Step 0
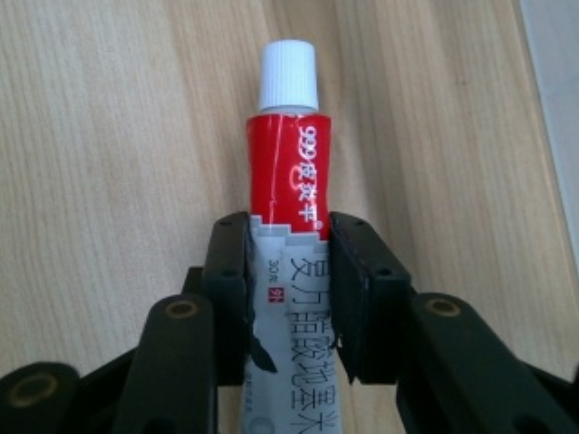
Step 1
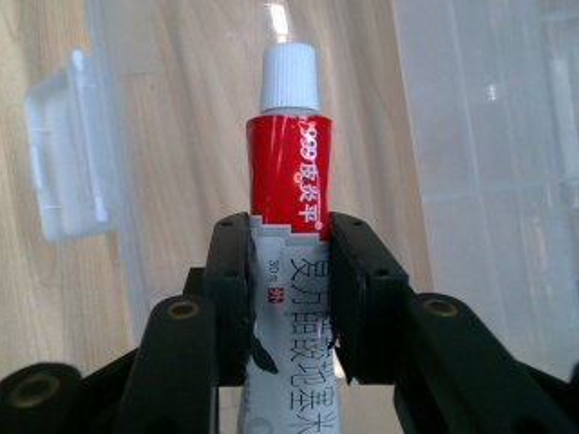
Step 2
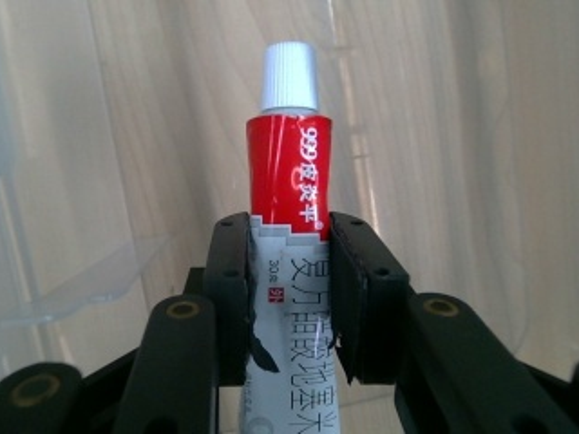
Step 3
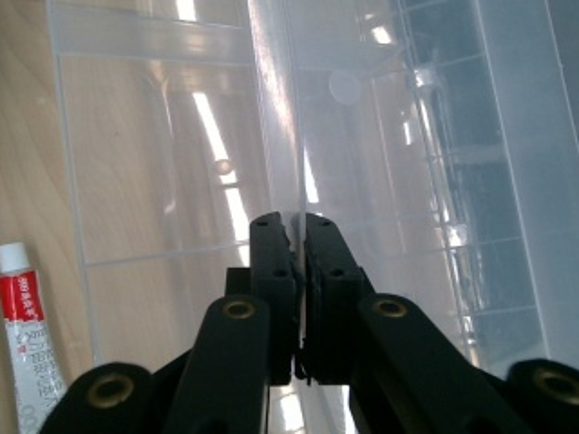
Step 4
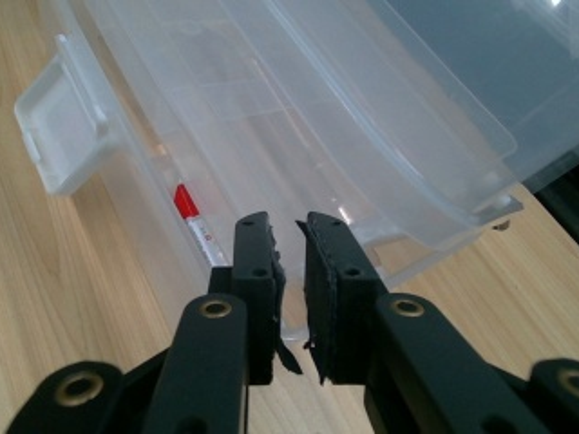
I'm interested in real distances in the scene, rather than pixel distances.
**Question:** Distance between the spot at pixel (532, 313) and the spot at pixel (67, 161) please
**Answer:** Around 15.3 in

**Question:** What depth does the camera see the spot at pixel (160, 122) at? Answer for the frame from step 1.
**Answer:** Around 9.2 in

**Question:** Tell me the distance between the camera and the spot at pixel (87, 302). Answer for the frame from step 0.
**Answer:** Around 4.2 in

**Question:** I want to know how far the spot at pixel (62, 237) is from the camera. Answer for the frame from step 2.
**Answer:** Around 6.1 in

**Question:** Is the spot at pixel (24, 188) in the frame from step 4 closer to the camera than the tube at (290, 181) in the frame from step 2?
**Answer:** No

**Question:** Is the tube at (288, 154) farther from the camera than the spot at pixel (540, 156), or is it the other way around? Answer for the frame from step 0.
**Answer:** The spot at pixel (540, 156)

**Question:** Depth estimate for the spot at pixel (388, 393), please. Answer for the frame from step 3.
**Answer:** Around 2.4 in

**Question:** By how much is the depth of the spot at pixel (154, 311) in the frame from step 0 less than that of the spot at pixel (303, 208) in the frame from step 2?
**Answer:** 1.0 in

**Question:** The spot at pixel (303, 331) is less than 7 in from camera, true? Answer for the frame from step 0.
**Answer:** Yes

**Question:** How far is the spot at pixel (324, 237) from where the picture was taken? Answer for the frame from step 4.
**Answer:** Around 3.7 in

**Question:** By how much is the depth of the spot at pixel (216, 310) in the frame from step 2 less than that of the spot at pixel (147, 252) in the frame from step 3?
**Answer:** 7.7 in

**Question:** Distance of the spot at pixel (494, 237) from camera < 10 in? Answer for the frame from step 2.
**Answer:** Yes

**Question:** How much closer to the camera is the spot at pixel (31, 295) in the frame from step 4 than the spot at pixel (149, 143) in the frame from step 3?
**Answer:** 2.5 in

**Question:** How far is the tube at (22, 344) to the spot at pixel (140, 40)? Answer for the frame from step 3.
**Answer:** Around 8.8 in

